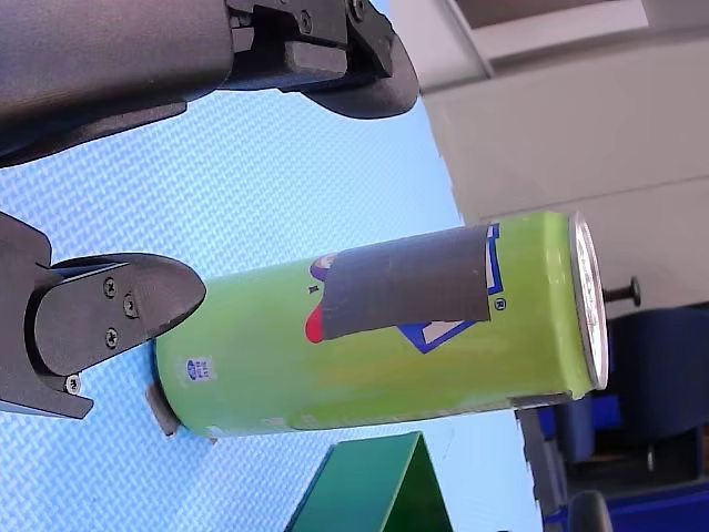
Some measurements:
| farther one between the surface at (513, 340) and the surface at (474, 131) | The surface at (474, 131) |
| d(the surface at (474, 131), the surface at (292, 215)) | 219.2cm |
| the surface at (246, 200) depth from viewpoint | 32.1cm |
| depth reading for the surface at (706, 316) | 224.3cm |
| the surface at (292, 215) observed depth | 35.8cm |
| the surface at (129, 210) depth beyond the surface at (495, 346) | 5.1cm |
